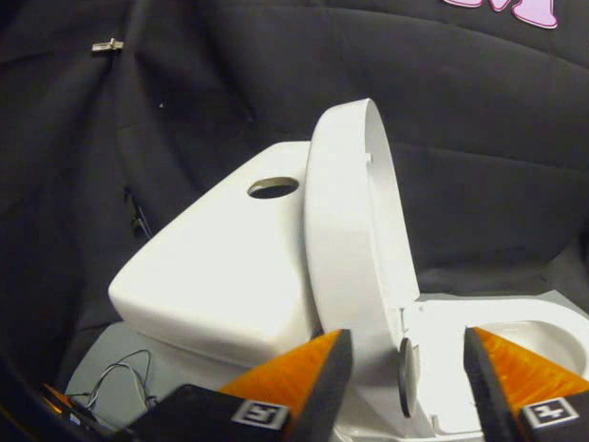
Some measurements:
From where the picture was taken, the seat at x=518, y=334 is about 18 in away.
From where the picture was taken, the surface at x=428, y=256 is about 39 in away.
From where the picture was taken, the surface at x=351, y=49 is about 25 in away.
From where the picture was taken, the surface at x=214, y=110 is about 31 in away.
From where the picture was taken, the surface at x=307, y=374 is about 4 in away.
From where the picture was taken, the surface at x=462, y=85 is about 25 in away.
